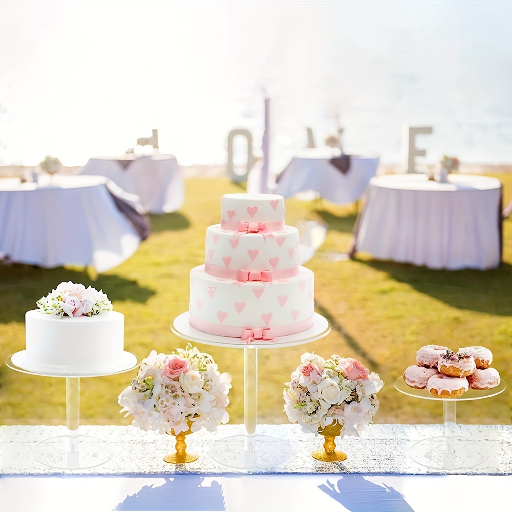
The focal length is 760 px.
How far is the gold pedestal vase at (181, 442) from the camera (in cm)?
337.7
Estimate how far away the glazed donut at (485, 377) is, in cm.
329.9
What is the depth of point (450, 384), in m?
3.215
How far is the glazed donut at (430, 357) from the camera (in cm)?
335.7
